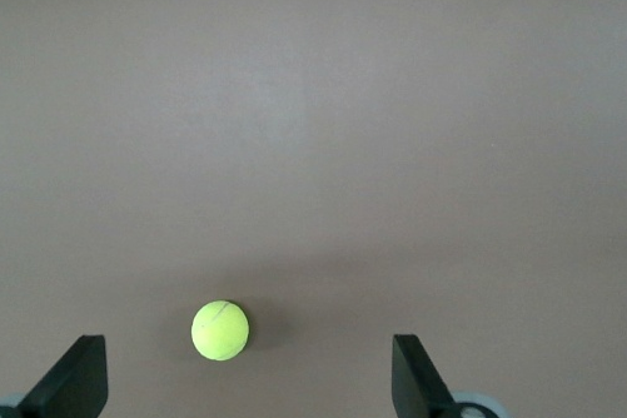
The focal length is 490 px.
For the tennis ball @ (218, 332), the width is 3 in.
